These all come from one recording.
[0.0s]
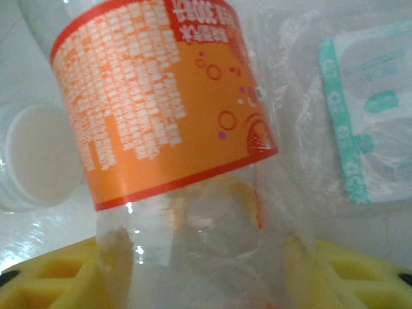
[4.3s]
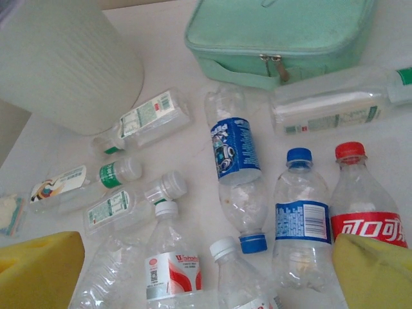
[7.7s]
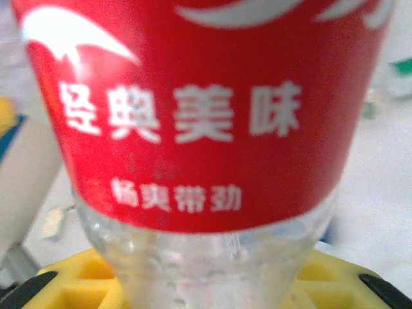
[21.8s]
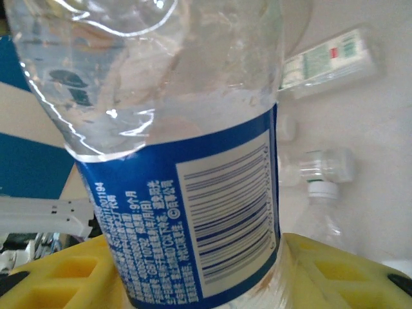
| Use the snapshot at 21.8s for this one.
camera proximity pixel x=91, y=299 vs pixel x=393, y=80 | Pixel x=91, y=299 |
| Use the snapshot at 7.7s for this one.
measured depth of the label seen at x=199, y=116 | 47 mm |
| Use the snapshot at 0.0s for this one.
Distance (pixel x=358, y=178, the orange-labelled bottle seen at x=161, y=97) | 79 mm |
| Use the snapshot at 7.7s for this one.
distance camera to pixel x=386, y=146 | 292 mm |
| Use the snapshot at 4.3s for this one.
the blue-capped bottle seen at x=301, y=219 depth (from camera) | 264 mm |
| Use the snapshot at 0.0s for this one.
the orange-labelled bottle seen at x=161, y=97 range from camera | 59 mm |
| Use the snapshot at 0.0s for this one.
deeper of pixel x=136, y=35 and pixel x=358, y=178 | Pixel x=358, y=178 |
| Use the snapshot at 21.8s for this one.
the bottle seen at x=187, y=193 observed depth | 52 mm |
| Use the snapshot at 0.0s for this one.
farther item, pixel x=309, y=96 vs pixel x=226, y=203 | Pixel x=309, y=96 |
